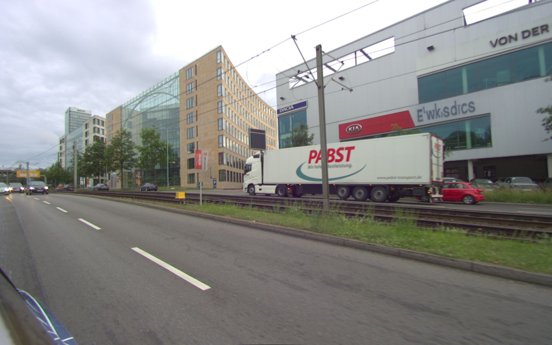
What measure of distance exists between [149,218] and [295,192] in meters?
14.1

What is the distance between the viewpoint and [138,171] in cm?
6145

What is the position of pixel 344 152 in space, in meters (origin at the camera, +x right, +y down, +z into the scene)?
(5.04, -1.29, 19.85)

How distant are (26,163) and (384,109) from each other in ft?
270

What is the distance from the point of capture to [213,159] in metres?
59.9

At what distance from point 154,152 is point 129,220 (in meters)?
51.5

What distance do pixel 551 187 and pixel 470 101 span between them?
1325 cm

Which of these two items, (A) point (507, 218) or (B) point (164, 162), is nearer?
(A) point (507, 218)

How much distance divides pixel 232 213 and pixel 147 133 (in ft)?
166

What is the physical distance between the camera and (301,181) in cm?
2232

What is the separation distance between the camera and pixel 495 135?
1086 inches

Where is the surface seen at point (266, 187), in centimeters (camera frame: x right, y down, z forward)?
(-43, 131, 2503)

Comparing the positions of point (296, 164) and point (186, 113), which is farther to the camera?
point (186, 113)

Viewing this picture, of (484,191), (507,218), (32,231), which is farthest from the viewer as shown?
(484,191)

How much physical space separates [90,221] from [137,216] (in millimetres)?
1522

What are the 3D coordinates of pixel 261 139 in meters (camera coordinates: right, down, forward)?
(-1.19, -3.73, 34.58)

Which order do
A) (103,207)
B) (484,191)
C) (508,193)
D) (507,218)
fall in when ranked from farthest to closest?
(508,193) → (484,191) → (103,207) → (507,218)

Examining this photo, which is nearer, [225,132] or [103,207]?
[103,207]

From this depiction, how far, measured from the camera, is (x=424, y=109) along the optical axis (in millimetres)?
31940

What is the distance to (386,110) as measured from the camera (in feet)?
115

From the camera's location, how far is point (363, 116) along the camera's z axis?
37.3 m

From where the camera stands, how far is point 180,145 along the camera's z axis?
69.1m

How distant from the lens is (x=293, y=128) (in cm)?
3237
